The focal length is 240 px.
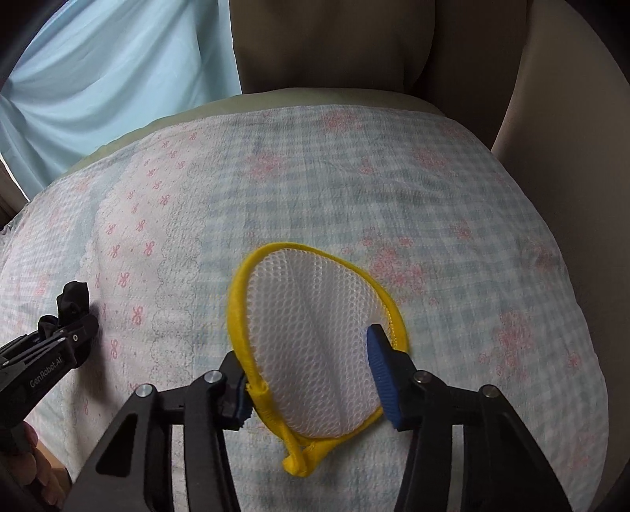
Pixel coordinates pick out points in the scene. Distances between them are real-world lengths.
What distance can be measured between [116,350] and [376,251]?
0.225m

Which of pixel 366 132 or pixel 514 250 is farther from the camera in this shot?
pixel 366 132

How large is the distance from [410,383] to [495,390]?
3.4 cm

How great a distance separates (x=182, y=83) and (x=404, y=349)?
800 mm

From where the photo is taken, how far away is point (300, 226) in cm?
18.8

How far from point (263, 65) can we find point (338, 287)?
48.5 centimetres

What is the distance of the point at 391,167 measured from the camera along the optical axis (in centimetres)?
22.0

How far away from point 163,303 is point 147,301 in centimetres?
1.8

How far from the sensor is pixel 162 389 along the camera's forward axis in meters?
0.129

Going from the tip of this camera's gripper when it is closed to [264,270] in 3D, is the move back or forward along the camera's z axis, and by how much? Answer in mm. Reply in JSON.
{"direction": "back", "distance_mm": 29}

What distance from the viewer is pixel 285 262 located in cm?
10.7

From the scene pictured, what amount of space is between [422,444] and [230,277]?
0.156 meters

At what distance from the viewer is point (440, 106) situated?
37.5 centimetres

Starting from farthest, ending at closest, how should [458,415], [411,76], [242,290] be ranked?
[411,76], [242,290], [458,415]

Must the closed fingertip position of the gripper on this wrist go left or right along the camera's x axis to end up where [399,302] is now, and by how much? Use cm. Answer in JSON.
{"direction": "right", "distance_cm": 5.5}

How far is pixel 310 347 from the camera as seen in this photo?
100 millimetres

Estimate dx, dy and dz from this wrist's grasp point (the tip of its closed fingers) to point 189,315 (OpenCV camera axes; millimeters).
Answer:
(-90, -4, 25)

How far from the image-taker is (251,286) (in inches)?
3.72

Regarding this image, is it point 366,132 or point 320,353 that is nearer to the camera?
point 320,353

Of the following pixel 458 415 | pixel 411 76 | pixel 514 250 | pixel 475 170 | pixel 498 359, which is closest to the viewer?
pixel 458 415

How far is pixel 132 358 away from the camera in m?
0.138

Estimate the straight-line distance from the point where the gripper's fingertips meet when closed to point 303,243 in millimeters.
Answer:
77

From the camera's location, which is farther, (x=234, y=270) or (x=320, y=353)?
(x=234, y=270)

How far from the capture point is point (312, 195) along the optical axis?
0.203 meters

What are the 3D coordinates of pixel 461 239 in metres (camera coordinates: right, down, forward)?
(0.124, -0.026, 0.176)

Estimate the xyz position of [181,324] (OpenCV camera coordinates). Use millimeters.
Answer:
(-96, 39, 151)

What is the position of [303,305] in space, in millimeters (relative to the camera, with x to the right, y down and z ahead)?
(-5, 15, 105)
